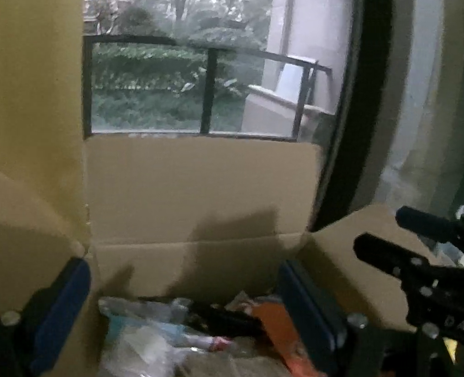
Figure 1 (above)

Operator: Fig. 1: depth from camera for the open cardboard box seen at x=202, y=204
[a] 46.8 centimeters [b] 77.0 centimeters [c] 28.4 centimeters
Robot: c
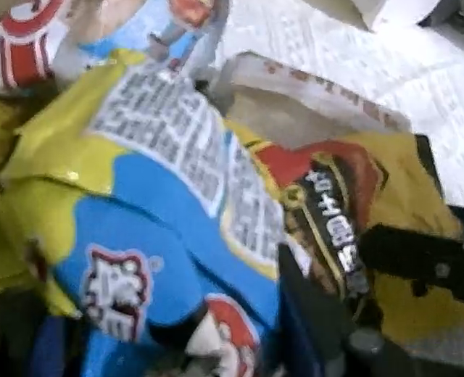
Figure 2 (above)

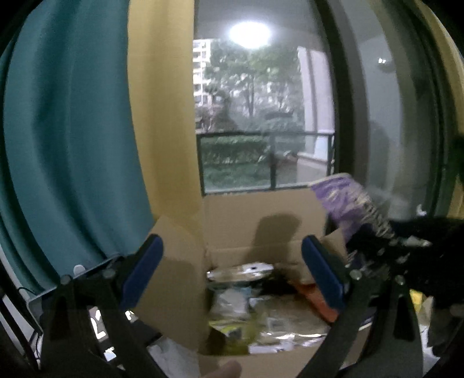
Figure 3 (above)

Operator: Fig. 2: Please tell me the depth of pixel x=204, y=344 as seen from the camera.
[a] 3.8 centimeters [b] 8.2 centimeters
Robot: b
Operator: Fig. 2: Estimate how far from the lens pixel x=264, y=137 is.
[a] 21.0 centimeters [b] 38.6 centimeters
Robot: a
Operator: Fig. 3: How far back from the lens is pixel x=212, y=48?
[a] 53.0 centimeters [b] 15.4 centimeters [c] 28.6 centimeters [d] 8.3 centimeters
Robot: c
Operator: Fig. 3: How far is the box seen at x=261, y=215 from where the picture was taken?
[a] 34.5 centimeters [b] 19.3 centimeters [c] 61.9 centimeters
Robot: a
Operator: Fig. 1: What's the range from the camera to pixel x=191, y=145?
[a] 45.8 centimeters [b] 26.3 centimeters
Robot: b
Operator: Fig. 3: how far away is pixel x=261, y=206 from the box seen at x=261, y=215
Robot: 1.9 centimeters
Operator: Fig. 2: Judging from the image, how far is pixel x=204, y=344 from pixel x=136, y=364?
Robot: 1.5 centimeters
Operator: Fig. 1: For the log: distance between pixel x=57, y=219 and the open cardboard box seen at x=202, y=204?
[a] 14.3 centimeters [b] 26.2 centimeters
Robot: a
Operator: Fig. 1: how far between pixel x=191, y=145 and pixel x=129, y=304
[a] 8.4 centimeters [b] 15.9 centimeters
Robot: b
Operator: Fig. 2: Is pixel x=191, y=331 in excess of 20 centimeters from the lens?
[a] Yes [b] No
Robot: b
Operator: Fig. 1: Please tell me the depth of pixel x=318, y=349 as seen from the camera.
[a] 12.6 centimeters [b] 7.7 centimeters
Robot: b
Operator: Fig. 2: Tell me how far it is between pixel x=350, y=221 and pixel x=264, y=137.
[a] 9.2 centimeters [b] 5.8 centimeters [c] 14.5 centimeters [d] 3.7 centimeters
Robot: b
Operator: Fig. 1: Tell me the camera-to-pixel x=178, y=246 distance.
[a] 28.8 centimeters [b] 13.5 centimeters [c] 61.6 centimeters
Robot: a
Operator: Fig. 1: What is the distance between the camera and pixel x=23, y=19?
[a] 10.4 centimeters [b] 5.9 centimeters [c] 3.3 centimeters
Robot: a
